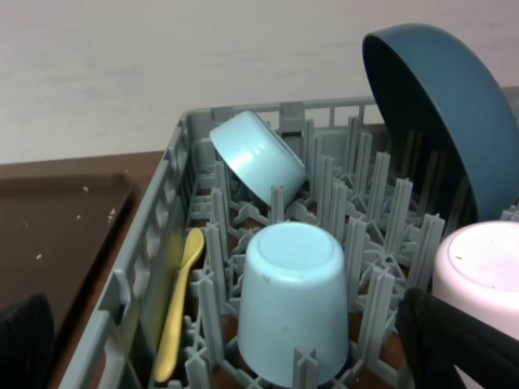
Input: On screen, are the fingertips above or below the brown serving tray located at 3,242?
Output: Below
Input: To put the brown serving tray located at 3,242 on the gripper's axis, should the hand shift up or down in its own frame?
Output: Down
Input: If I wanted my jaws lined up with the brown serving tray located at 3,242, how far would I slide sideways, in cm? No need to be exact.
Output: 26cm to the left
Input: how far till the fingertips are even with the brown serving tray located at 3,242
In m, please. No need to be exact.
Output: About 0.28m
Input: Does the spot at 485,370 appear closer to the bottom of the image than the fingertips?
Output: Yes
